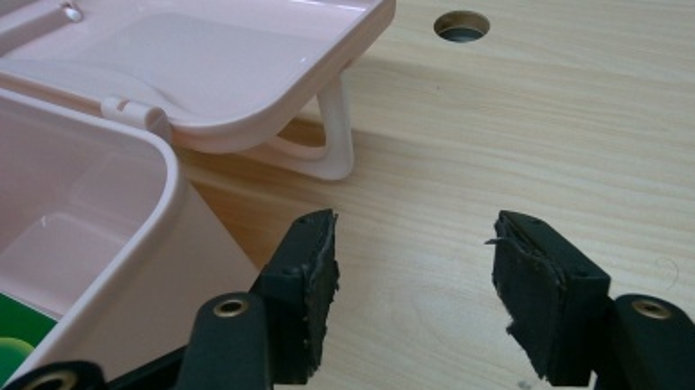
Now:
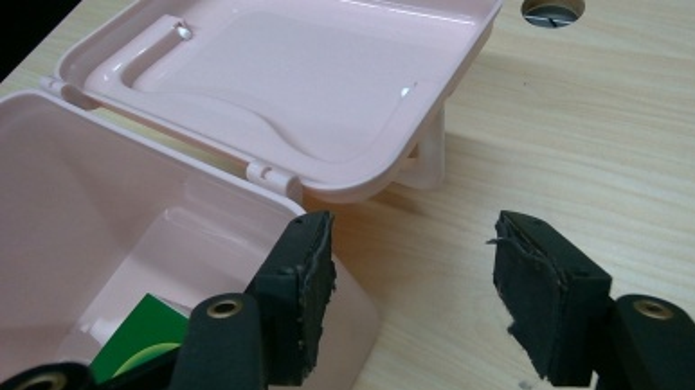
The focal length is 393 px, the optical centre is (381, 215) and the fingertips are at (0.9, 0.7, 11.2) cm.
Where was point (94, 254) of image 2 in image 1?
out of view
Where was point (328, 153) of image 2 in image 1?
[212, 111]
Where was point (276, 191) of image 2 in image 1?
[136, 125]
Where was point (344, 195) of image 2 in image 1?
[220, 136]
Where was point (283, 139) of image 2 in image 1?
[167, 100]
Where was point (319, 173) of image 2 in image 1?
[195, 120]
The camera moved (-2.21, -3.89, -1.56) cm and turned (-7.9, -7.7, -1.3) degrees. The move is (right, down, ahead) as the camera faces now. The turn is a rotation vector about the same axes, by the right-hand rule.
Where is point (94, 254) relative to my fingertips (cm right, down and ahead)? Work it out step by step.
In image 1: out of view, so can't triangulate
Depth: about 27.3 cm
Right of the camera: about -20.1 cm
Down from the camera: about 2.8 cm
Offset = (right, down, depth) - fingertips = (-20.1, 2.8, 27.3) - (0.9, 0.7, 11.2) = (-21.0, 2.1, 16.1) cm
Between the fingers? no
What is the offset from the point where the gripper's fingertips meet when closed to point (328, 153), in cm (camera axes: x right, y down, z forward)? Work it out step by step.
In image 1: (212, 111)
Lens distortion: small
Corrected for the turn = (212, 111) rotated by (7.9, 7.7, 1.3) degrees = (268, 54)
Disparity in y = 54 - 153 = -99 px
Pixels from centre = 54 - 215 = -161 px
Depth = (focal length * move down - pixels from centre * move ahead) / disparity = (393 * (-3.89) - (-161) * (-1.56)) / (-99) = (-1528.77 - 251.16) / (-99) = -1779.93 / (-99) = 18.0 cm
Right of the camera = (x - centre x) * depth / focal length = (328 - 381) * 18.0 / 393 = -2.4 cm
Down from the camera = (y - centre y) * depth / focal length = (153 - 215) * 18.0 / 393 = -2.8 cm
Offset = (right, down, depth) - fingertips = (-2.4, -2.8, 18.0) - (0.9, 0.7, 11.2) = (-3.3, -3.5, 6.8) cm
Between the fingers? no
